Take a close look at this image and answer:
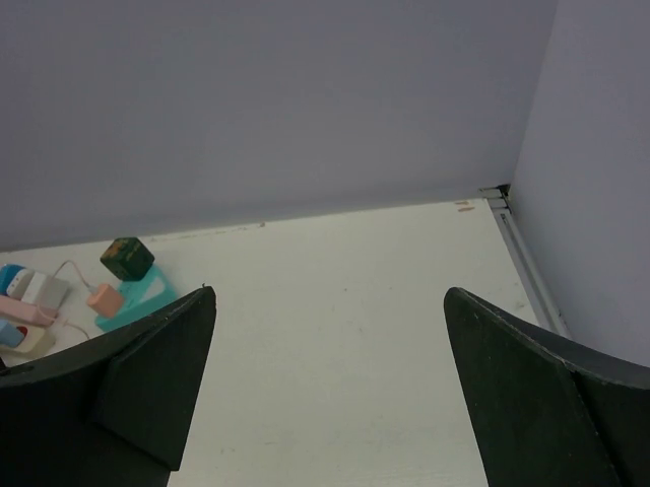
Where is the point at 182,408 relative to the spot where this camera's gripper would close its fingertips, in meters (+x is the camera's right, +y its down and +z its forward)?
(-0.043, 0.029, -0.031)

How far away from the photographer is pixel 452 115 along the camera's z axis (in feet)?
2.162

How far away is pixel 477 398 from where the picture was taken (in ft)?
0.385

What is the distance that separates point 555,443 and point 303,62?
610 mm

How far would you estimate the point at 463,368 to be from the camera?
0.130m

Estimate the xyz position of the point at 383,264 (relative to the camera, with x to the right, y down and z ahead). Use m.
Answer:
(0.088, 0.025, 0.700)

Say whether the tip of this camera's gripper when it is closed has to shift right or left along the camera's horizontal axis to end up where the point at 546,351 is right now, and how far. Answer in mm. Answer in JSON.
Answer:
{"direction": "right", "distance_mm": 48}

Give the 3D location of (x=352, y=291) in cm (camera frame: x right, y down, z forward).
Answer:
(3.3, 7.0, 66.9)

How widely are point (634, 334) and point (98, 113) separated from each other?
823 mm

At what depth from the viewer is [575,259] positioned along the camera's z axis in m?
0.569

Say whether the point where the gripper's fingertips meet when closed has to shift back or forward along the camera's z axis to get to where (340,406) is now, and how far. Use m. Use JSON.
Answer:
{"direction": "forward", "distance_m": 0.395}

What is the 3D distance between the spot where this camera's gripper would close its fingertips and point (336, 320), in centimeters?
49.6

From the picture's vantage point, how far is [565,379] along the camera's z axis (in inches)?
2.86

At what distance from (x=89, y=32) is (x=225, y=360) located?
511 mm

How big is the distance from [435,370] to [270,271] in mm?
329

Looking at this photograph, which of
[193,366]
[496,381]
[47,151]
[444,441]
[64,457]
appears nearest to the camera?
[64,457]

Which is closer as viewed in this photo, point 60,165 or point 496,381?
point 496,381

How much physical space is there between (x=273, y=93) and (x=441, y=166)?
32.6 cm

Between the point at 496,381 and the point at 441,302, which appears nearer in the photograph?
the point at 496,381

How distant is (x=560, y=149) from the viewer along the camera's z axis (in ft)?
1.903

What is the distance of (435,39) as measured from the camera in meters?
0.569

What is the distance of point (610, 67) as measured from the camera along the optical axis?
0.455 m

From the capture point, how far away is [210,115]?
65.1 centimetres

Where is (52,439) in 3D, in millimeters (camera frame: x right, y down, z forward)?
(-46, 31, 65)

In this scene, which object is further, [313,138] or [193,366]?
[313,138]

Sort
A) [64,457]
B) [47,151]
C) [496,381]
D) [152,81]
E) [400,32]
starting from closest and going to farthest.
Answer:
[64,457]
[496,381]
[400,32]
[152,81]
[47,151]

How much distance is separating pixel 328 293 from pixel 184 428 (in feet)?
1.816
